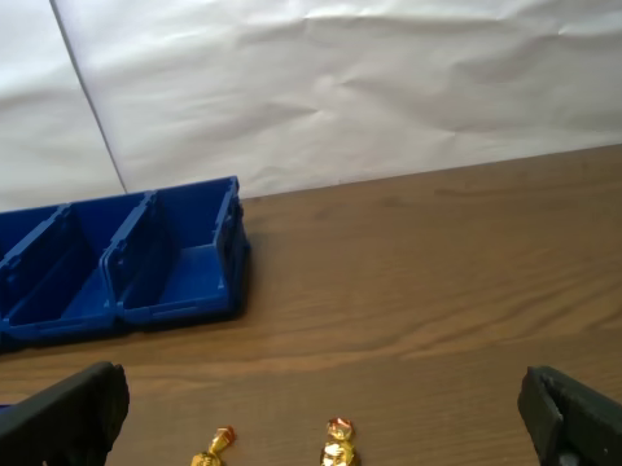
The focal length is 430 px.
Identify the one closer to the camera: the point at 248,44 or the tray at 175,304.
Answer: The tray at 175,304.
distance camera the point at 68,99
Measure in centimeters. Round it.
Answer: About 55 centimeters.
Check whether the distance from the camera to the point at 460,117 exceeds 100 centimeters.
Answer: No.
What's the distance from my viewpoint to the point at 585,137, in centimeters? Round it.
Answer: About 58 centimeters.
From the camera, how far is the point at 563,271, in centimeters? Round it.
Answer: About 38 centimeters.
